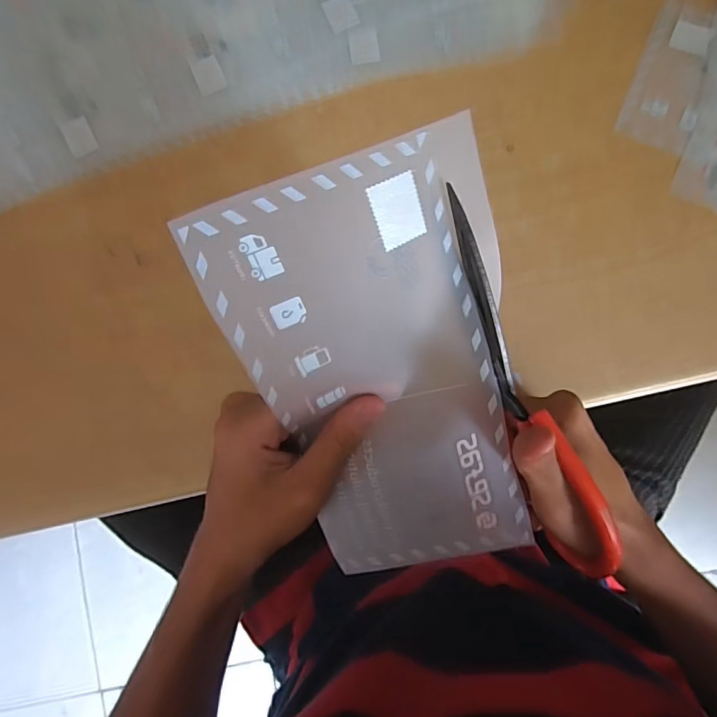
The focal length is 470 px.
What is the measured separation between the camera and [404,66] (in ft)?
1.10

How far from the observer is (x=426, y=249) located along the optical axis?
8.18 inches

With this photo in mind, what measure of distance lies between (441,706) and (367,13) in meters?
0.45

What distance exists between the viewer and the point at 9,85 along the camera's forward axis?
1.224 feet

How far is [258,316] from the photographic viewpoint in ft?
0.65

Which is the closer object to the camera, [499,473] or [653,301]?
[499,473]

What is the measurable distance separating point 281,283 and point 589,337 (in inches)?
8.99

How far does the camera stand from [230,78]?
0.35m

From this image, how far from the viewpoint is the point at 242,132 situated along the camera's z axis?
35.6 cm

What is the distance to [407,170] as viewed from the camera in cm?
18.8

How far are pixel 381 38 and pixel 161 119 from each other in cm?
17.7

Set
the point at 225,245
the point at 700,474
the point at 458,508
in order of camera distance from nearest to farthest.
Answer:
the point at 225,245
the point at 458,508
the point at 700,474

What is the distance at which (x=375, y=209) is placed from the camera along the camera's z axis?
0.624ft

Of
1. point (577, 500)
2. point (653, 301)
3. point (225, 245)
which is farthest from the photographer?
point (653, 301)

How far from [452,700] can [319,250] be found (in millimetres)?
247

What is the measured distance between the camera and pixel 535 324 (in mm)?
325

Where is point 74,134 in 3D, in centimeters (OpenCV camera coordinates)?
(-21.7, -17.3, 36.8)

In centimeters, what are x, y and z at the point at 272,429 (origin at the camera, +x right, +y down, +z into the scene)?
(-4.0, 3.3, 22.5)

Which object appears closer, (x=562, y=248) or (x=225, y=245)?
(x=225, y=245)

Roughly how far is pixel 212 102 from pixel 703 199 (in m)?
0.37

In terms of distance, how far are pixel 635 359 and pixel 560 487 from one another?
0.15 meters

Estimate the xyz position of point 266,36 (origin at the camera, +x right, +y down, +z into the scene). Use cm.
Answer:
(-6.9, -24.3, 34.6)

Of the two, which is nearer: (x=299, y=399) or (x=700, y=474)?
(x=299, y=399)
